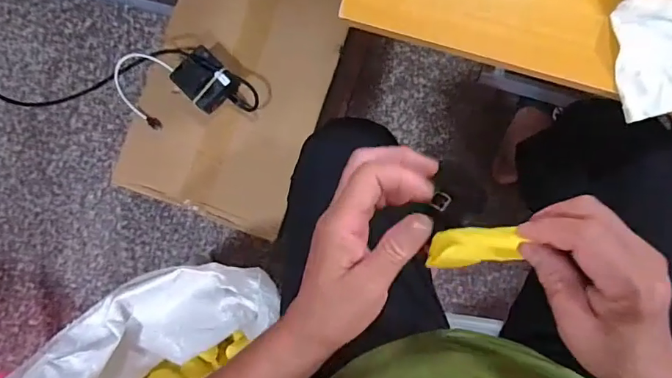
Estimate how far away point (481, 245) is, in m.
0.303
